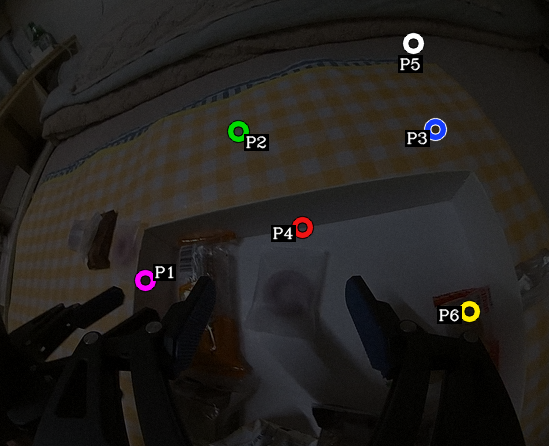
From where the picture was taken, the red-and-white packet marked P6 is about 13.0 centimeters away.
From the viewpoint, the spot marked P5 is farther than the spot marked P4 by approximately 14.2 centimeters.
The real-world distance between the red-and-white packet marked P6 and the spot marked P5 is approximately 58.0 centimeters.
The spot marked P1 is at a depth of 19.6 centimeters.
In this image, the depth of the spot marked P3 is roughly 23.5 centimeters.
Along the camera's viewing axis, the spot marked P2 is 29.7 centimeters out.
